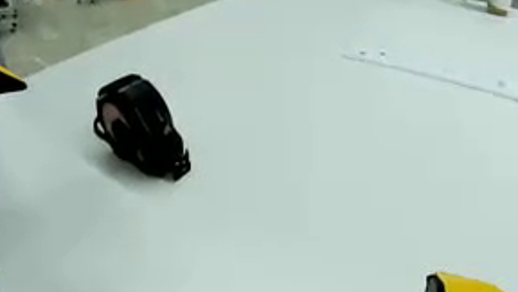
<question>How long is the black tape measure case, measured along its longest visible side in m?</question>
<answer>~0.116 m.</answer>
